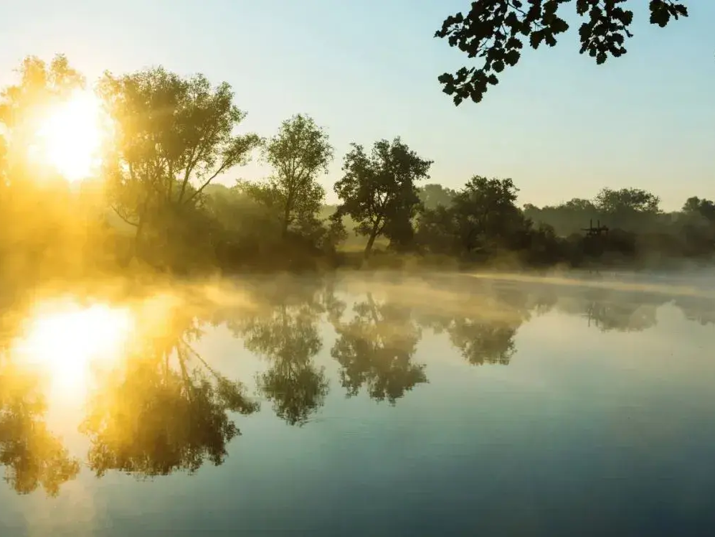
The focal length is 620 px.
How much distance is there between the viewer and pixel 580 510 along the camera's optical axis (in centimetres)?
711

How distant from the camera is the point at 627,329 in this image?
22917 mm

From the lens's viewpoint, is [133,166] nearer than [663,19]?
No

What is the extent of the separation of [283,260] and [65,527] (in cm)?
5029

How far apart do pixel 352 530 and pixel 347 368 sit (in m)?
8.65

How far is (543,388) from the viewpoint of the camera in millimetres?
13183

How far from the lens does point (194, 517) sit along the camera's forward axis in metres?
6.84

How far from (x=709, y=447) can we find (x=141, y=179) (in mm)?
47438

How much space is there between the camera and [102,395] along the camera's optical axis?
12.1 metres

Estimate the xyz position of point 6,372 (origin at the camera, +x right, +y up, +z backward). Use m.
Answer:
(-7.76, -2.31, -13.82)

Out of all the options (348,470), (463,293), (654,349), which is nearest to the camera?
(348,470)

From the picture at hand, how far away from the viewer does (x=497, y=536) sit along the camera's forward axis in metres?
6.48

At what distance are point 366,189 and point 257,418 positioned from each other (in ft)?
188

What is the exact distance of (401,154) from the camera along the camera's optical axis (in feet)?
224

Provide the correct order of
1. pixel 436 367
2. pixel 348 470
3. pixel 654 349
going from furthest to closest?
pixel 654 349
pixel 436 367
pixel 348 470

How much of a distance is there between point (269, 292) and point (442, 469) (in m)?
28.6

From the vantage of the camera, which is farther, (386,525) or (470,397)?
(470,397)

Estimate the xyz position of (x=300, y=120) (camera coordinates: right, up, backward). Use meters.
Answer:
(-5.43, 14.14, -59.78)

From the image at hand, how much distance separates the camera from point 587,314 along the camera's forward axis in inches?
1114

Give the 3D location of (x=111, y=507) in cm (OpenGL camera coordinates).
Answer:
(-281, -272, -713)

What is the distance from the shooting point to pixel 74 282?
40158 mm

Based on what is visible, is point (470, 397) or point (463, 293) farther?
point (463, 293)

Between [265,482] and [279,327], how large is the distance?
570 inches
